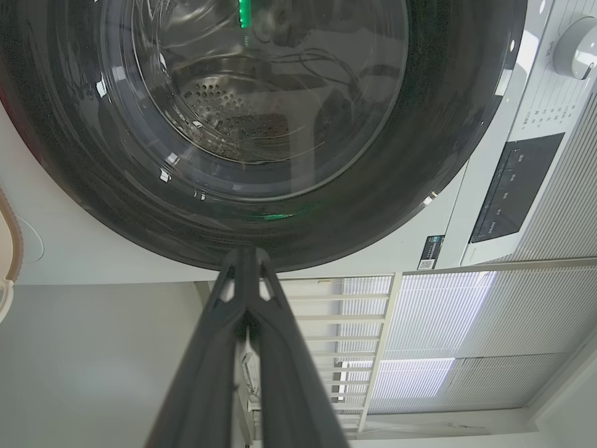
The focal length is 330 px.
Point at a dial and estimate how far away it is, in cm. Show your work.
Position in the image: (586, 48)
Opposite edges: (577, 78), (593, 16)
Apparent size = sqrt((593 - 577)^2 + (78 - 16)^2) = 64 px
Real size ≈ 6.0 cm
Distance from the camera = focal length * real size / apparent size = 330 * 6.0 / 64 = 30.9 cm
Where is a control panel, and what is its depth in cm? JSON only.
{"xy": [509, 188], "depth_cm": 41.7}
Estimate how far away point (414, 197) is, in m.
0.363
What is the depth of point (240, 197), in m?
0.419
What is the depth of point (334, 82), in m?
0.361
